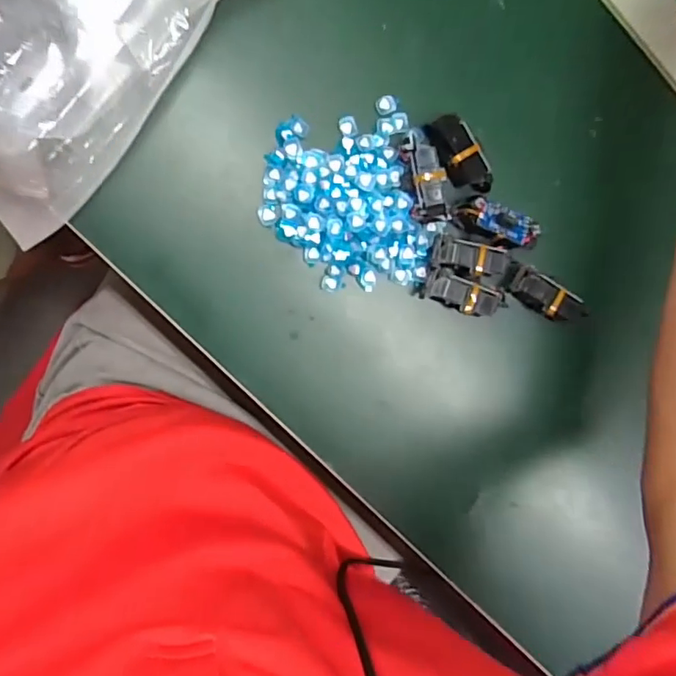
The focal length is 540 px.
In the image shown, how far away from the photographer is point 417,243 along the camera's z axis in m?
0.340

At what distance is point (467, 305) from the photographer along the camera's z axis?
0.339m

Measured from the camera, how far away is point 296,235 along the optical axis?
0.323m

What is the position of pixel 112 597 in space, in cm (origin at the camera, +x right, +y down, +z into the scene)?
(-10.7, 11.8, 26.2)

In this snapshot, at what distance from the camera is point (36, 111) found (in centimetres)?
26.0

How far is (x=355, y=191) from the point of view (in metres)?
0.323

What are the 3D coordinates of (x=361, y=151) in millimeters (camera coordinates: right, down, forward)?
(13, -119, 327)

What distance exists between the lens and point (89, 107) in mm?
259

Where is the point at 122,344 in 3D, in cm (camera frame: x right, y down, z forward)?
(-18.7, 0.1, 45.8)

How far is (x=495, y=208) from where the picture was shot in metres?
0.336

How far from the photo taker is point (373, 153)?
33.0cm

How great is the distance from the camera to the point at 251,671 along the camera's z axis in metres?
0.236

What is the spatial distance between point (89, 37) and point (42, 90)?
0.036 m

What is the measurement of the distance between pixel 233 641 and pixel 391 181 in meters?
0.257

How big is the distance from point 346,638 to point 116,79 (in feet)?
1.032
